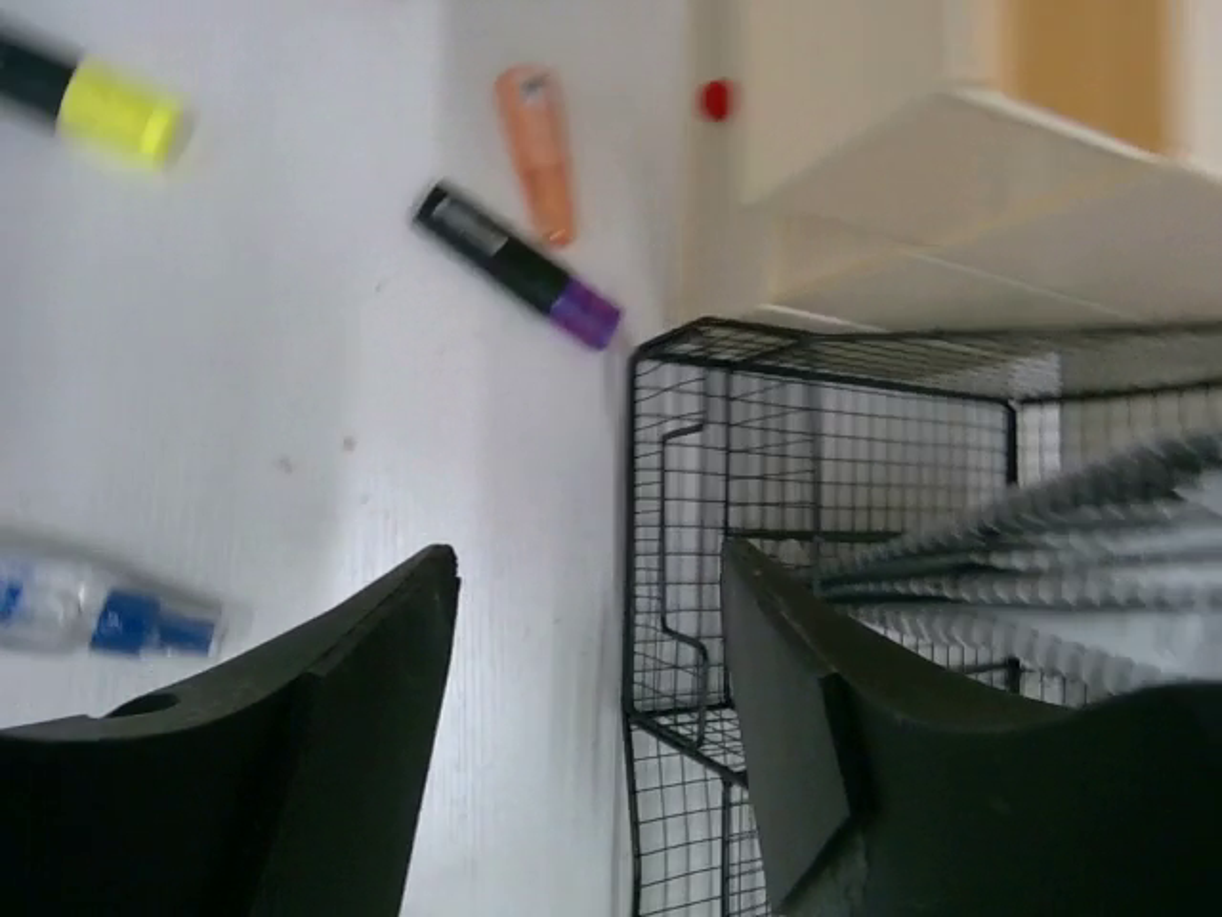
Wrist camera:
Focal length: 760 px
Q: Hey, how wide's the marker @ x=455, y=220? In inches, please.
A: 0.9 in.
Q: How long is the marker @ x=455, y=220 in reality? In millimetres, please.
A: 104 mm.
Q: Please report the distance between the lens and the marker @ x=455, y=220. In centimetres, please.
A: 33.5 cm.
